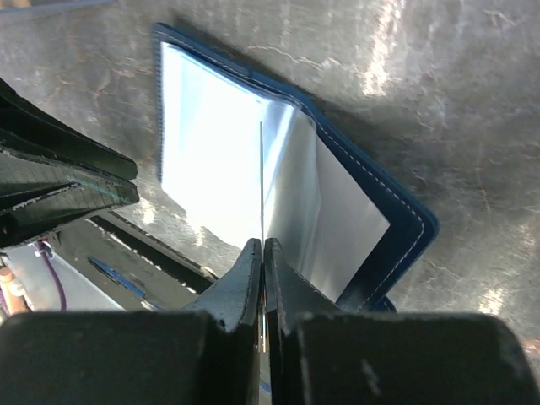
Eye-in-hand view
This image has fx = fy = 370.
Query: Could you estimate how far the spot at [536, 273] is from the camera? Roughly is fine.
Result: 13 centimetres
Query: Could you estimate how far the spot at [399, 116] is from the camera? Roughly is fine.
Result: 13 centimetres
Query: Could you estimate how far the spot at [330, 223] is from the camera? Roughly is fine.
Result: 16 centimetres
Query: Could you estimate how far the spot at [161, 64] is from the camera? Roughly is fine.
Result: 19 centimetres
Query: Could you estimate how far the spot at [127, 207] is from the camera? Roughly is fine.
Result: 30 centimetres
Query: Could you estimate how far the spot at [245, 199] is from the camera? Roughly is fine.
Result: 19 centimetres
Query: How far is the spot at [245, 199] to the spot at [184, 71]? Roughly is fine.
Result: 7 centimetres
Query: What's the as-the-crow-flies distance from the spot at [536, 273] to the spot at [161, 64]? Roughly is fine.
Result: 19 centimetres
